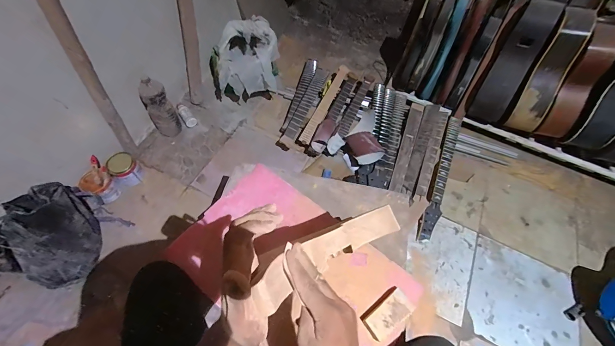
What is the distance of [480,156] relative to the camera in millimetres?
1371

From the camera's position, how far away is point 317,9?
1.695 metres

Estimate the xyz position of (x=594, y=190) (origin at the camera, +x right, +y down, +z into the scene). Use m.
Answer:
(1.440, 0.086, 1.419)

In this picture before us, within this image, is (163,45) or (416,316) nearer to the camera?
(416,316)

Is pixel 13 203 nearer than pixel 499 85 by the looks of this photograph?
Yes

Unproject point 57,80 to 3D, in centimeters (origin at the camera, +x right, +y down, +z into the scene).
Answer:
(-79.8, -29.5, 89.2)

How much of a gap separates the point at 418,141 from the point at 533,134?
1.823ft

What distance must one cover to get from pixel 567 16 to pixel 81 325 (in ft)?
6.570

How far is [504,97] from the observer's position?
123.5 cm

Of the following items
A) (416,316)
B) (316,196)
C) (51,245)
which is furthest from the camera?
(416,316)

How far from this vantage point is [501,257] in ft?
3.700

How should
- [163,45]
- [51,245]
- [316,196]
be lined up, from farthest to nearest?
[163,45] > [51,245] > [316,196]

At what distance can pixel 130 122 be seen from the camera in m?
1.278

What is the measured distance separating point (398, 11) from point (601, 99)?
0.978 metres

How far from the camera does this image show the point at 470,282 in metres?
1.077

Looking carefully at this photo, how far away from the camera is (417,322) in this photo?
99.9 centimetres

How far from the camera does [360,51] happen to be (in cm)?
170.0

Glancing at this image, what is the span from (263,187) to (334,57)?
50.38 inches

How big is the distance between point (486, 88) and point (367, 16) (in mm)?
777

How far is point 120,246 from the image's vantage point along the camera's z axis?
1.060 m

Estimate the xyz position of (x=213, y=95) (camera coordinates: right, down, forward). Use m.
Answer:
(-0.487, -0.399, 1.451)

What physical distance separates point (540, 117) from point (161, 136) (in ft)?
5.500

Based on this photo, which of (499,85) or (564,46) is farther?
(499,85)
